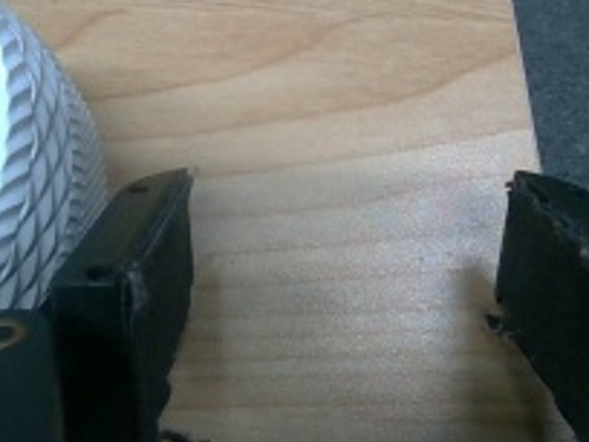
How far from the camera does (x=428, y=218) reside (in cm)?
11.7

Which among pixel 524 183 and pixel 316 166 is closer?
pixel 524 183

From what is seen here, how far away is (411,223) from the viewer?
117mm

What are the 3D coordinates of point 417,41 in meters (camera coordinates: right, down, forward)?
(0.027, -0.039, 0.137)

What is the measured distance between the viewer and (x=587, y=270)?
0.072 m

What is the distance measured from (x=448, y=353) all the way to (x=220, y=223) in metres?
0.046

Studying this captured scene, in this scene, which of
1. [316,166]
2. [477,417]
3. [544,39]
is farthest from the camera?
[544,39]

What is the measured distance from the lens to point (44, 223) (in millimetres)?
83

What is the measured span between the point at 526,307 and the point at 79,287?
2.29 inches

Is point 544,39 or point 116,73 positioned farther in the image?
point 544,39

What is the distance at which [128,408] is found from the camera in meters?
0.069

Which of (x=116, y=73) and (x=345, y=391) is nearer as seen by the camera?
(x=345, y=391)

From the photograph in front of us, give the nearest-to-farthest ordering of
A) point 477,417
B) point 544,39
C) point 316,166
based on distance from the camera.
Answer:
point 477,417
point 316,166
point 544,39

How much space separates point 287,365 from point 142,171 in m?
0.047

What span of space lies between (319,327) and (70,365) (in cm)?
4.9

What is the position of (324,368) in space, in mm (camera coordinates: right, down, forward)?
(5, 24, 105)

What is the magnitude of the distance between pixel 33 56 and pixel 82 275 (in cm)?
4.1

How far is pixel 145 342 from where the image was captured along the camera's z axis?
7.0 centimetres

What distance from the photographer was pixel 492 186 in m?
0.120

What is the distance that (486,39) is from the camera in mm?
137

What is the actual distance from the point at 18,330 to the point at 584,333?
61 millimetres

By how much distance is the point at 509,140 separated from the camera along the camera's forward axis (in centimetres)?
12.5

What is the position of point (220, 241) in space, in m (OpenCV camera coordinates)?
(-0.013, 0.004, 0.115)
